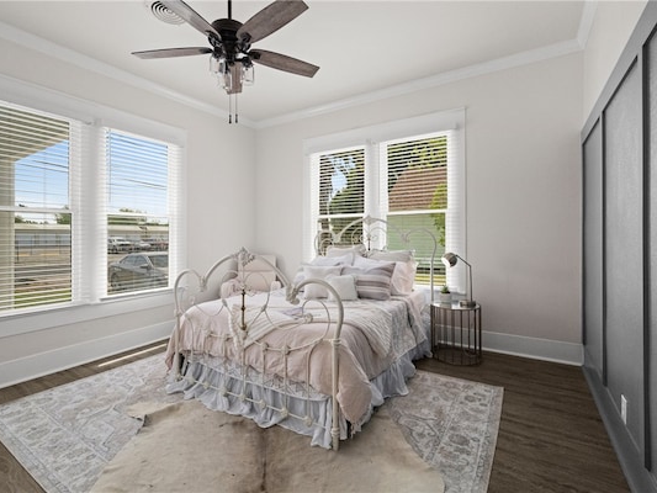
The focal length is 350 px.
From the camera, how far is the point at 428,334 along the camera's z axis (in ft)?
12.6

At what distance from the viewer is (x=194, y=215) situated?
461 centimetres

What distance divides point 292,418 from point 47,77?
376 centimetres

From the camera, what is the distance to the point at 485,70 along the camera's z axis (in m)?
3.87

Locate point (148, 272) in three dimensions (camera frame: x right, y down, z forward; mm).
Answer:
(-2188, 322, 4123)

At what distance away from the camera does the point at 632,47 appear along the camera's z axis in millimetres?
1813

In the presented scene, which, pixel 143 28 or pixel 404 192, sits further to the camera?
pixel 404 192

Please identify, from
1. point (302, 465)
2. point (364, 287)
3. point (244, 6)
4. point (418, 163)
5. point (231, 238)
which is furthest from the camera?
point (231, 238)

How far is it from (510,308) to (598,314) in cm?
104

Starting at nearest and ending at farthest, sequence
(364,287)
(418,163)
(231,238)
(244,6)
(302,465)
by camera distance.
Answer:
(302,465) < (244,6) < (364,287) < (418,163) < (231,238)

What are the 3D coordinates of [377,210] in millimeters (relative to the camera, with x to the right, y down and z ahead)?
(627, -470, 4549)

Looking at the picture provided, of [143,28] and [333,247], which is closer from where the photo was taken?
[143,28]

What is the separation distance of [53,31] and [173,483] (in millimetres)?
3736

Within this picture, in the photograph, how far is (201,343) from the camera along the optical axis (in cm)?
269

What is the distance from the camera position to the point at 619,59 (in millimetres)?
2090

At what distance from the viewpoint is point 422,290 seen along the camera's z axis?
4165mm

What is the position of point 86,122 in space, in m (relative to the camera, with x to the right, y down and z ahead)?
(-2.49, -1.27, 3.47)

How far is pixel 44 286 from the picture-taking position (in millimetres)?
3210

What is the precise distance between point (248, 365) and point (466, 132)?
3.37 m

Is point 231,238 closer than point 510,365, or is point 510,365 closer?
point 510,365

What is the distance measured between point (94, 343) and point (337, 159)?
12.1ft

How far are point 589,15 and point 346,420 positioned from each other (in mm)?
3724

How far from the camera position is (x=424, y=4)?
2801 mm
